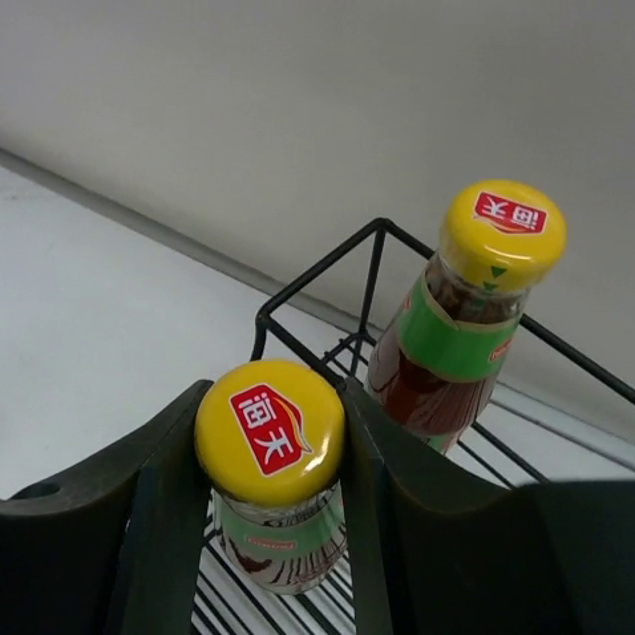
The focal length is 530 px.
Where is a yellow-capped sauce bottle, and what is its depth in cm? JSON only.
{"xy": [436, 359], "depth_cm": 18.0}
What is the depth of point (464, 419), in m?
0.210
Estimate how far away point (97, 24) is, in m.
0.409
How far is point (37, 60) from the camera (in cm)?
48.3
